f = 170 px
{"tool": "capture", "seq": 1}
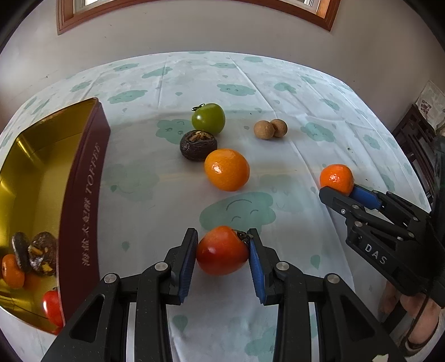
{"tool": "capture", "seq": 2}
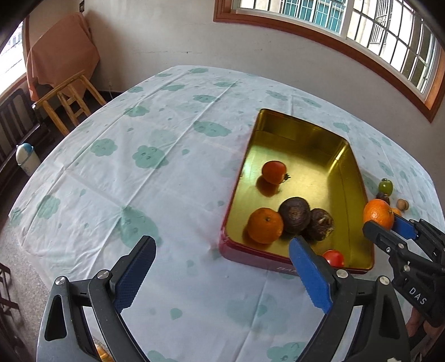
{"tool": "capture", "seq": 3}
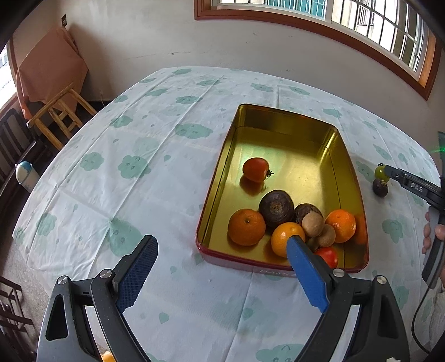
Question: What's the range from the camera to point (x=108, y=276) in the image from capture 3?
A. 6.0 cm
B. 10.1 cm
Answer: A

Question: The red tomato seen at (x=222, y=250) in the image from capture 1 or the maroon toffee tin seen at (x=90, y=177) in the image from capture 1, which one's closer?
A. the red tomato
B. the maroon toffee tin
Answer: A

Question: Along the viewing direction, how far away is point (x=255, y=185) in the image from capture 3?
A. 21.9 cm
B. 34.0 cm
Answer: A

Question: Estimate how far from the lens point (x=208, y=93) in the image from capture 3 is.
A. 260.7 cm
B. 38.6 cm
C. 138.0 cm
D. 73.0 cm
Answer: B

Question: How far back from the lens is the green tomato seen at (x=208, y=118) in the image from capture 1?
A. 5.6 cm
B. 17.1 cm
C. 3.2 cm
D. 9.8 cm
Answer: B

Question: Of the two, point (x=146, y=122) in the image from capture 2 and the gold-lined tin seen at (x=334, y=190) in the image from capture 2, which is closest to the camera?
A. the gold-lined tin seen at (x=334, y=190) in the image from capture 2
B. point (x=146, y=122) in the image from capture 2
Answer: A

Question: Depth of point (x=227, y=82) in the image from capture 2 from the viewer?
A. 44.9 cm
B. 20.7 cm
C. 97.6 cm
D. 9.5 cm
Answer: A

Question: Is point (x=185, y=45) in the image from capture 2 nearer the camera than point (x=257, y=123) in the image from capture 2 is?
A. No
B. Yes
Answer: A

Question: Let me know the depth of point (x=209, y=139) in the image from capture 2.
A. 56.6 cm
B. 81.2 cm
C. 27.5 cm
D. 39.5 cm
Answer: C

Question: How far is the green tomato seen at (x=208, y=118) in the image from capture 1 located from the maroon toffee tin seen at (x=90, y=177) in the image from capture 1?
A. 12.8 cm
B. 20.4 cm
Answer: A

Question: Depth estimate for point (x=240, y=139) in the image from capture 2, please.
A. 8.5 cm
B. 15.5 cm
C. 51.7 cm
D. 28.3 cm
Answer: D

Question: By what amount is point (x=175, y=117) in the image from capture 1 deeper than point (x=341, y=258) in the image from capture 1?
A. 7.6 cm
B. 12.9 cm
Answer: A

